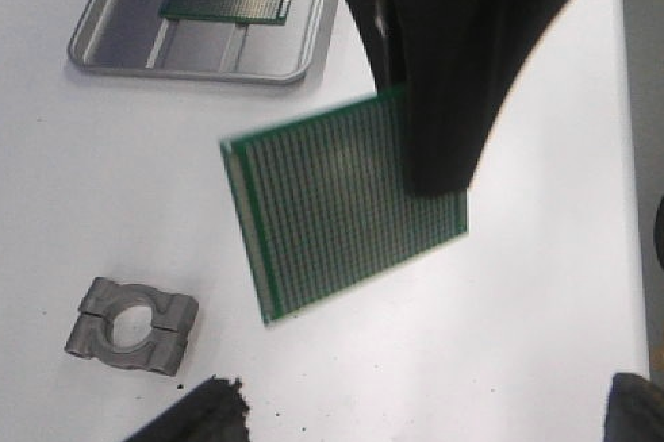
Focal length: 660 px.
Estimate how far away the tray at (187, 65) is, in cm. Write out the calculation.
Real size ≈ 15.2 cm
Edges: (77, 28), (330, 28)
Size in the image = 330 − 77 = 253 px
Distance from the camera = focal length × real size ÷ size in the image = 660 × 15.2 ÷ 253 = 39.7 cm
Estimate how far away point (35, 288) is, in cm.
33.6
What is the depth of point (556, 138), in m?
0.364
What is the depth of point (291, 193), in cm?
15.7
